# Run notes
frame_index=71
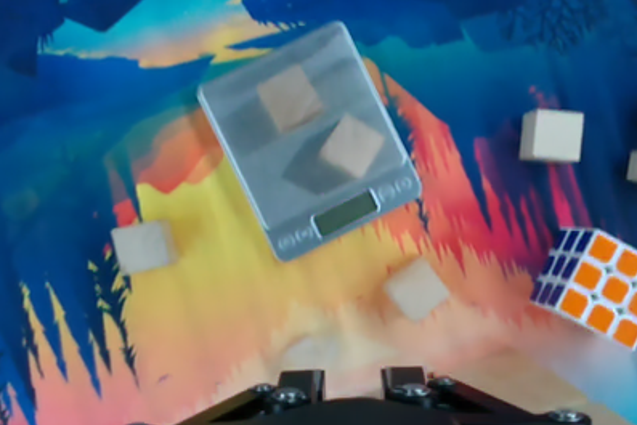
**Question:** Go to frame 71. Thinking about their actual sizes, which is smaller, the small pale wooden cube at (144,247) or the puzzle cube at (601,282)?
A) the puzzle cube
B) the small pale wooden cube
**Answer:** B

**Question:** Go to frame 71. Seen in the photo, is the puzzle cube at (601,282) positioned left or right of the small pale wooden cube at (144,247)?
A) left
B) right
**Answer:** B

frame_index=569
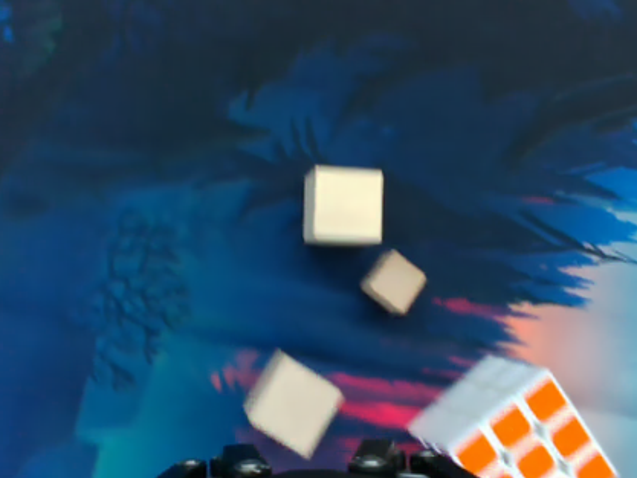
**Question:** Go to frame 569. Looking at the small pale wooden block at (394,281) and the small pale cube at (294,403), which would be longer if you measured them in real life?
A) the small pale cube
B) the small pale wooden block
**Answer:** A

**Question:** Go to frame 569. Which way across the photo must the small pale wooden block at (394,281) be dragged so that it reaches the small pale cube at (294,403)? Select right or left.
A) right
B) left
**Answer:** B

